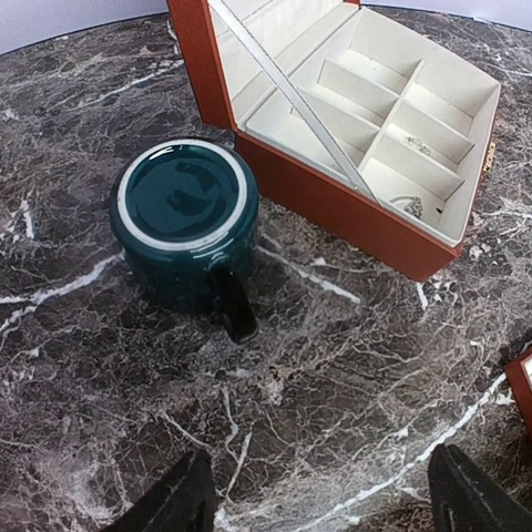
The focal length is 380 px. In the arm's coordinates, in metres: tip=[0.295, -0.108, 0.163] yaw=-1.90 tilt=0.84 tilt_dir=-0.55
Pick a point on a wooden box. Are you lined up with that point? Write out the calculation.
Wooden box: at (408, 110)
Spot straight below the gripper: (265, 439)
Offset right in the image ≈ 0.114 m
Offset up in the image ≈ 0.270 m
Image right, in the arm's axes = (cos(yaw), sin(yaw)) = (cos(-1.90), sin(-1.90)) = (-0.323, -0.946)
Image up, in the arm's axes = (-sin(yaw), cos(yaw)) = (0.946, -0.323)
Move = offset right × image right + offset up × image up = 0.114 × (-0.323, -0.946) + 0.270 × (0.946, -0.323) = (0.219, -0.195) m
Goal = tip + move = (0.295, -0.108) + (0.219, -0.195) = (0.514, -0.303) m
Distance to move = √(0.219² + (-0.195)²) = 0.293 m
Lined up (within 0.02 m)? 0.293 ≥ 0.02, so no
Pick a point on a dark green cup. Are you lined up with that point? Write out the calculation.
Dark green cup: at (184, 198)
Spot straight below the gripper: (265, 439)
Offset right in the image ≈ -0.055 m
Offset up in the image ≈ 0.120 m
Image right, in the arm's axes = (cos(yaw), sin(yaw)) = (cos(-1.90), sin(-1.90)) = (-0.323, -0.946)
Image up, in the arm's axes = (-sin(yaw), cos(yaw)) = (0.946, -0.323)
Move = offset right × image right + offset up × image up = -0.055 × (-0.323, -0.946) + 0.120 × (0.946, -0.323) = (0.131, 0.013) m
Goal = tip + move = (0.295, -0.108) + (0.131, 0.013) = (0.426, -0.095) m
Distance to move = √(0.131² + 0.013²) = 0.132 m
Lined up (within 0.02 m)? 0.132 ≥ 0.02, so no
